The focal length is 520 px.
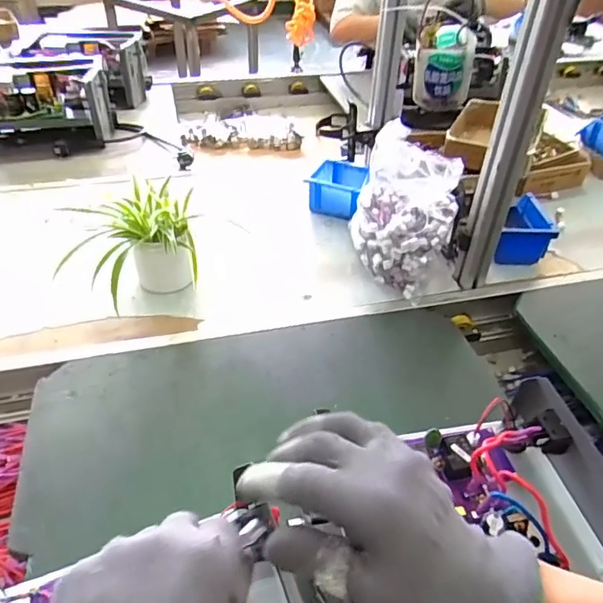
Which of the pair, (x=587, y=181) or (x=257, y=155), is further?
(x=257, y=155)

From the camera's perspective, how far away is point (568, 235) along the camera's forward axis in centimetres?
103.0

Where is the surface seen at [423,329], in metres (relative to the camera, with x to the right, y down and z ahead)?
(0.179, 0.041, 0.766)

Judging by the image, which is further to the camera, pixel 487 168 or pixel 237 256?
pixel 237 256

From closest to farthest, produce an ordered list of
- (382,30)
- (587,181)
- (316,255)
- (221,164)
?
(316,255) → (382,30) → (587,181) → (221,164)

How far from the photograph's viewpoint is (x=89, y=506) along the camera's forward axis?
55.9 centimetres

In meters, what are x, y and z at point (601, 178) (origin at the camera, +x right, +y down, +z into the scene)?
(0.648, -0.266, 1.125)

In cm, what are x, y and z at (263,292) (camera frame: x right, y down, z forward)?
(-6.0, -1.4, 83.3)

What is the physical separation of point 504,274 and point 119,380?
624mm

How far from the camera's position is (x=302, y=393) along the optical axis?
0.675 meters

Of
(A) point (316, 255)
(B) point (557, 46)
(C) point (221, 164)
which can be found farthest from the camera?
(C) point (221, 164)

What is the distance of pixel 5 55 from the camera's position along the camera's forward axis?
175.8 centimetres

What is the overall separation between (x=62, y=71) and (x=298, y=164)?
1.964ft

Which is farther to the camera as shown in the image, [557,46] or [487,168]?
[487,168]

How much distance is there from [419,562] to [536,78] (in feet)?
1.956

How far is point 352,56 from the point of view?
1.903m

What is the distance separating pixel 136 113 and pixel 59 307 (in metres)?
0.826

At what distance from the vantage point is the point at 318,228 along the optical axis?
0.982 metres

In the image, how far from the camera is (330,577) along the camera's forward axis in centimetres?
26.1

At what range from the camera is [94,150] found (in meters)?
1.192

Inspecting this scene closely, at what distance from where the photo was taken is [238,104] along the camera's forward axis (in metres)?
1.607

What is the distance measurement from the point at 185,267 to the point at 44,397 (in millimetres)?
265

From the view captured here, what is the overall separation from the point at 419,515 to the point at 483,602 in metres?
0.048
